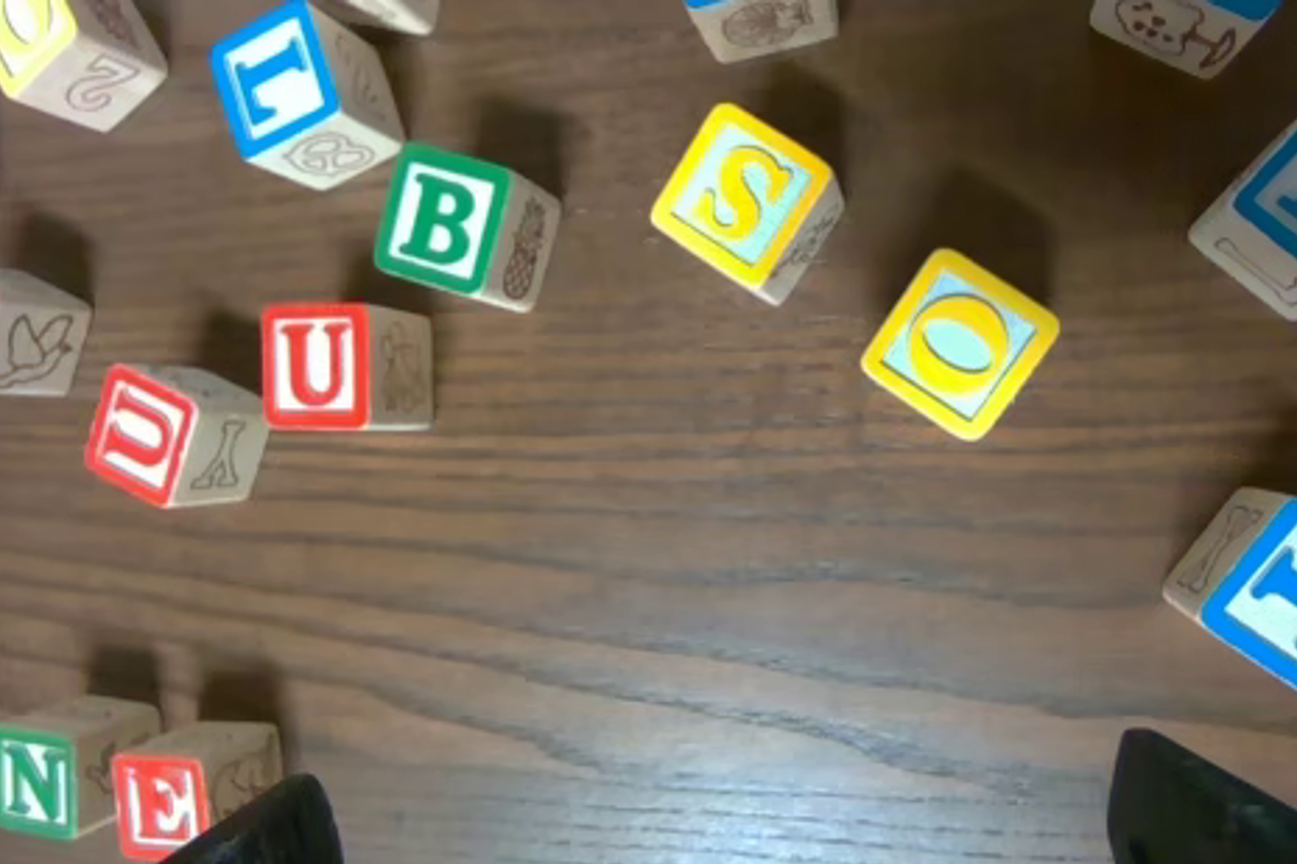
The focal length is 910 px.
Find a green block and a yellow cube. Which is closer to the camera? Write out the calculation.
Green block: pixel (454, 191), depth ≈ 20.7 cm
Yellow cube: pixel (968, 334), depth ≈ 18.2 cm
Compare the depths: 18.2 < 20.7
Answer: yellow cube
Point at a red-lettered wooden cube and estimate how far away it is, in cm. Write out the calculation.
Pixel: (348, 350)
Opposite edges: (264, 367), (429, 367)
Span in the image = 429 - 264 = 165 px
Actual span ≈ 4.0 cm
Distance = focal length × actual span / span in the image = 910 × 4.0 / 165 = 22.1 cm
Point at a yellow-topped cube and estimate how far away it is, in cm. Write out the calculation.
Pixel: (750, 205)
Opposite edges: (713, 264), (790, 141)
Span in the image = √((790 - 713)² + (264 - 141)²) = 145 px
Actual span ≈ 3.0 cm
Distance = focal length × actual span / span in the image = 910 × 3.0 / 145 = 18.8 cm
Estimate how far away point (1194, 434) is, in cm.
20.0
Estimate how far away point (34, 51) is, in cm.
23.4
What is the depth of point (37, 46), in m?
0.234
